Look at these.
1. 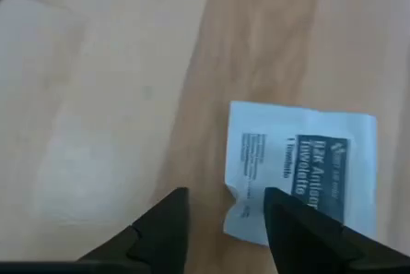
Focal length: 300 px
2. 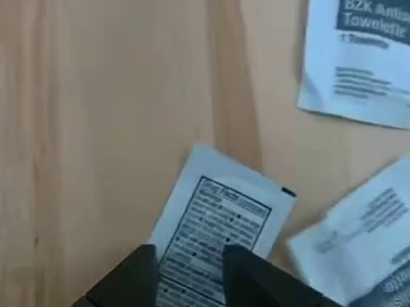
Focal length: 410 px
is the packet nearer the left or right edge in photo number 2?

right

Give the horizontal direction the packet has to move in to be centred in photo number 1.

left

